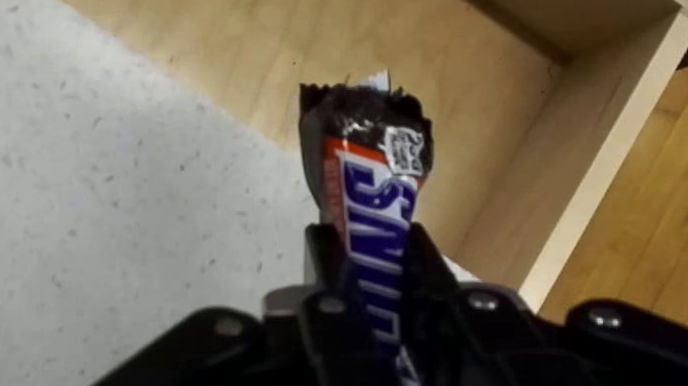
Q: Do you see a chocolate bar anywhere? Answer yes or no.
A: Yes.
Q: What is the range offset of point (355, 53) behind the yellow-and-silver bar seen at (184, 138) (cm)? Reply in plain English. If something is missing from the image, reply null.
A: null
